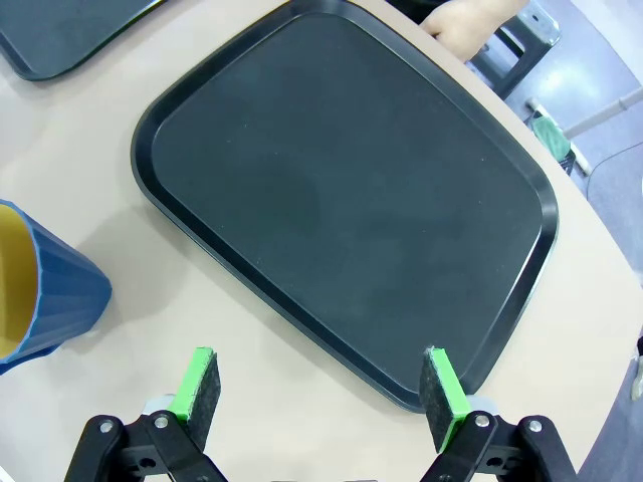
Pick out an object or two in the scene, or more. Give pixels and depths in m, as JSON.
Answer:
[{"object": "mug", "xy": [41, 301], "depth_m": 0.124}]

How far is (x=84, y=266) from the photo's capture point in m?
0.188

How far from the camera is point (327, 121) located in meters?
0.286

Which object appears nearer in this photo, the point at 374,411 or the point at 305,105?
the point at 374,411

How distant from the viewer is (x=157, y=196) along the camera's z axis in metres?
0.239

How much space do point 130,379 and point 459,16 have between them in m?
0.507

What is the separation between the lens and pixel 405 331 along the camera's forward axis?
0.272 meters

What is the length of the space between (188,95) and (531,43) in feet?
4.919

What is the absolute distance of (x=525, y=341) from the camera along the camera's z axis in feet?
0.992

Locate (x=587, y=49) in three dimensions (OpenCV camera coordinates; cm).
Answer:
(187.8, -142.1, 178.4)

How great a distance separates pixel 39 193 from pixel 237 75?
0.193 meters

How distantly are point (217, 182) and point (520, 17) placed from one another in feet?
4.982

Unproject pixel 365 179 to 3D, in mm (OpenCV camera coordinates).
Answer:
(34, -56, 284)

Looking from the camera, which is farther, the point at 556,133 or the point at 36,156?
the point at 556,133

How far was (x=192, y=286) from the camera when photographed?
24.8 cm

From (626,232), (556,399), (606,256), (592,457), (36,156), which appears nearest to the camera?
(36,156)

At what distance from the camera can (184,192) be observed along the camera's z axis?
0.253m

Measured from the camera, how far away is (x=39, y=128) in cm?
23.4
